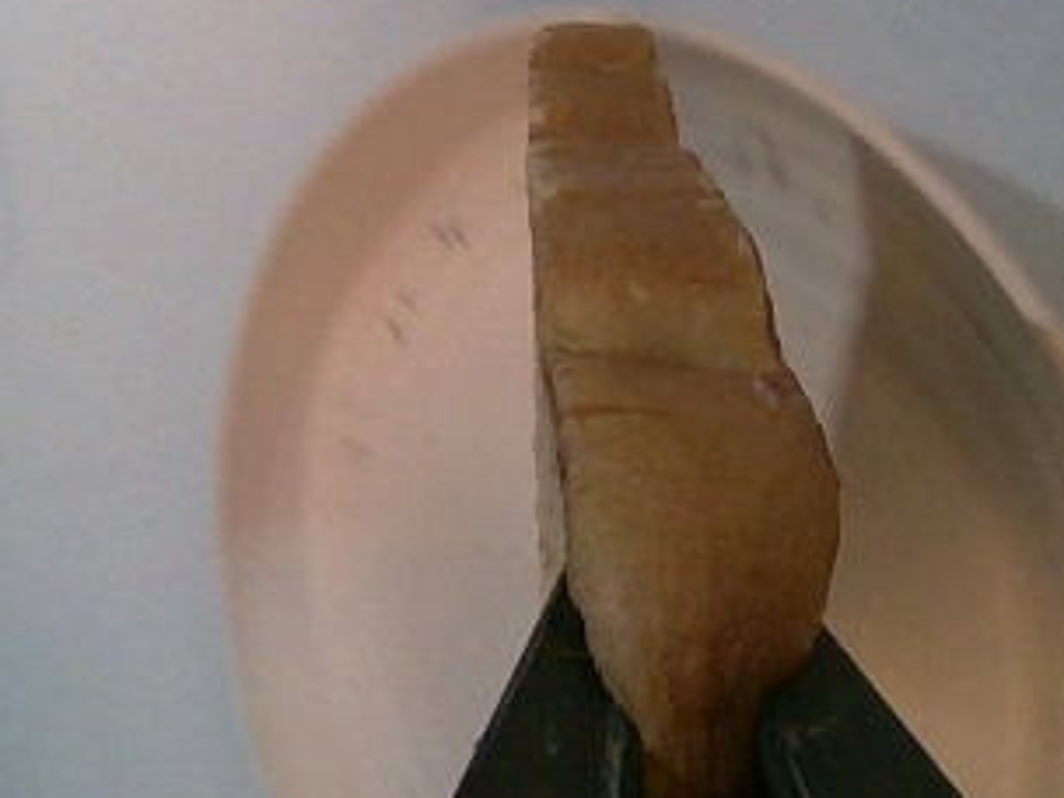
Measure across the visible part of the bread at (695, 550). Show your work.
Actual span: about 1.7 cm
Opposite edges: (564, 568), (838, 532)
Span in the image = sqrt((838 - 564)^2 + (568 - 532)^2) = 276 px
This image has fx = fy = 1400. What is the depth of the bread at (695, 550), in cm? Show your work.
Distance = focal length * actual span / span in the image = 1400 * 1.7 / 276 = 8.6 cm
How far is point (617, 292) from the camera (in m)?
0.103
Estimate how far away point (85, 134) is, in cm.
43.4
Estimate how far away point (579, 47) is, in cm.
14.9
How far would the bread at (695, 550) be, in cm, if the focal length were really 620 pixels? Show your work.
Distance = focal length * actual span / span in the image = 620 * 1.7 / 276 = 3.8 cm
